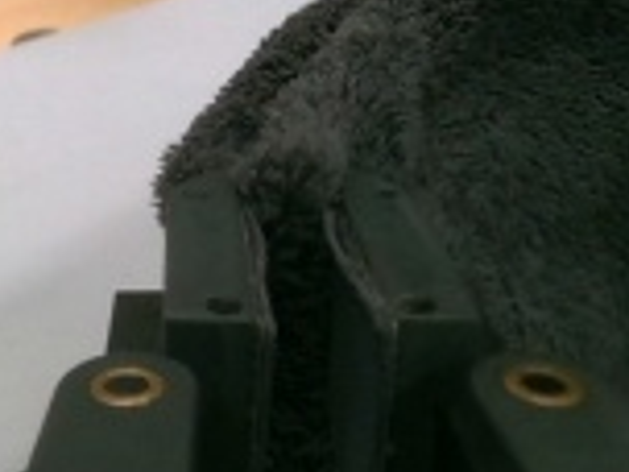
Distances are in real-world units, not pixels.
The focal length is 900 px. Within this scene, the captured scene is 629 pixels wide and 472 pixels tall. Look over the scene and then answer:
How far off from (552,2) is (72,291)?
0.237 meters

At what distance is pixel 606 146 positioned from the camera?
0.568ft

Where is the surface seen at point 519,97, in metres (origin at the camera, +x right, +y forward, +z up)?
(0.034, 0.159, 0.024)

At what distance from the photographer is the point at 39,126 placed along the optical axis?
0.421 meters

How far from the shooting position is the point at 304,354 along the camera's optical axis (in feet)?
0.311

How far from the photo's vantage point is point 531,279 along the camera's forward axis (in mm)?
158

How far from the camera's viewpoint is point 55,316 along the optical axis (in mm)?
333

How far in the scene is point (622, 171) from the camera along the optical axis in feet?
0.576

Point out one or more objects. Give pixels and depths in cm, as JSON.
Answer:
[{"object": "cloth", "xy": [308, 300], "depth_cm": 9.4}]

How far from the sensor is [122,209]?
387 mm

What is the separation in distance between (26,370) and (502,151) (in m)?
0.219

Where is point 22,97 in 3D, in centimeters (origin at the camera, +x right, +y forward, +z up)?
(-14.8, 43.8, 7.0)

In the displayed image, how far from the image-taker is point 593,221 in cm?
17.1
